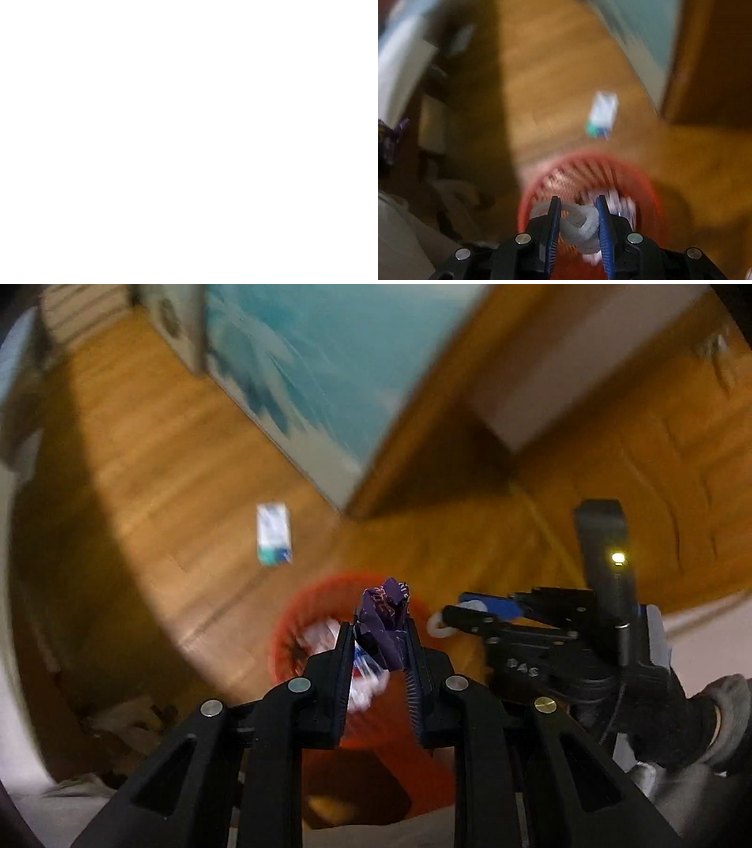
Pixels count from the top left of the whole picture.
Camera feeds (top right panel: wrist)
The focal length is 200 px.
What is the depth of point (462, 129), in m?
0.836
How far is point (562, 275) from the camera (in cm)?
36.4
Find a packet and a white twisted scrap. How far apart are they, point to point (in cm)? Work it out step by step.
Packet: at (604, 115), depth ~ 67.3 cm
White twisted scrap: at (581, 222), depth ~ 12.4 cm
Difference in the image plane ~ 19.7 cm
Depth difference = 67.3 - 12.4 = 54.9 cm
Straight-line distance = sqrt(difference in the image plane**2 + depth difference**2) = sqrt(19.7**2 + 54.9**2) = 58.3 cm
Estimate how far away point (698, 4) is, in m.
0.181
